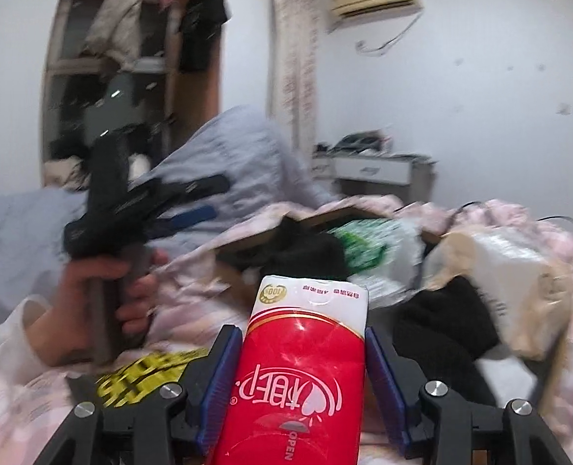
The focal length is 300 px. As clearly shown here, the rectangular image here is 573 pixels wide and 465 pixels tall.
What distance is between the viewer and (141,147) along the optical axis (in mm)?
2147

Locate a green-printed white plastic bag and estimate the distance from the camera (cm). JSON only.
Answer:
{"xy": [376, 242], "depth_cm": 27.5}

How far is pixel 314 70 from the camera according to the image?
6.996 ft

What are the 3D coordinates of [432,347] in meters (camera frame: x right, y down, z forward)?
(0.097, 0.075, 0.173)

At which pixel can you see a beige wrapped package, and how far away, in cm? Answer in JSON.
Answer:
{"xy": [507, 285], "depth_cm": 19.4}

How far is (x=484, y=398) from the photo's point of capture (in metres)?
0.130

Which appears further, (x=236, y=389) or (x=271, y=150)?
(x=271, y=150)

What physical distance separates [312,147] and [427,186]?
3.021 feet

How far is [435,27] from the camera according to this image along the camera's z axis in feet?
5.802

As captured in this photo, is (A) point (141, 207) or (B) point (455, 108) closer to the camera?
(A) point (141, 207)

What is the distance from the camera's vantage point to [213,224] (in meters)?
0.569

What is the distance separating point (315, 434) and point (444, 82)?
2.456m

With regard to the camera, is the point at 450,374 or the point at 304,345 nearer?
the point at 304,345

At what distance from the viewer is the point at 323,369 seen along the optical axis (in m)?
0.103

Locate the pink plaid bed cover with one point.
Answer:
(8, 412)

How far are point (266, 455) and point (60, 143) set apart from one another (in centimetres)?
245.9

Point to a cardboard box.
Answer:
(252, 280)

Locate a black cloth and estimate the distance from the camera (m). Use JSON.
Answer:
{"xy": [302, 251], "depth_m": 0.233}

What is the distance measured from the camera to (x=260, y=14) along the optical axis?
6.039 feet

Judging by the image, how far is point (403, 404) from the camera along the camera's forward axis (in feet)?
0.238

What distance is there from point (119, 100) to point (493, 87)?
110.05 inches

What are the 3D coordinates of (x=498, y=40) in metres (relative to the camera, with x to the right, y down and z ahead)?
(1.510, -1.463, 1.464)
